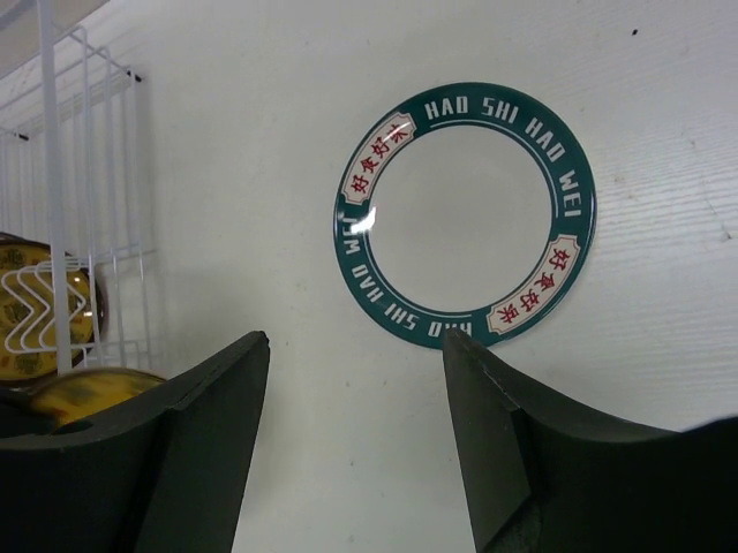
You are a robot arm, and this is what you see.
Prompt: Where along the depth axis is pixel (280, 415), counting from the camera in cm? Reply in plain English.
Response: Estimated at 39.6 centimeters.

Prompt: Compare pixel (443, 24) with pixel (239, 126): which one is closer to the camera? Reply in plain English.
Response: Pixel (443, 24) is the nearer one.

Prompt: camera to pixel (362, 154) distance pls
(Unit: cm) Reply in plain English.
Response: Approximately 34.2 centimeters.

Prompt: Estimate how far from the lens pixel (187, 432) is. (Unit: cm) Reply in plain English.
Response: That's 8.4 centimeters.

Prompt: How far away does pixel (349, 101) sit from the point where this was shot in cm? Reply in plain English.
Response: Around 36.9 centimeters.

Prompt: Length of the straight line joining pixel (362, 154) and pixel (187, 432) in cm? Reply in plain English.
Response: Looks like 28.7 centimeters.

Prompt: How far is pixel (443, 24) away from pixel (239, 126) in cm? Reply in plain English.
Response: Roughly 20.3 centimeters.

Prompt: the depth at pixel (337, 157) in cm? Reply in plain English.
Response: Depth: 37.3 centimeters.

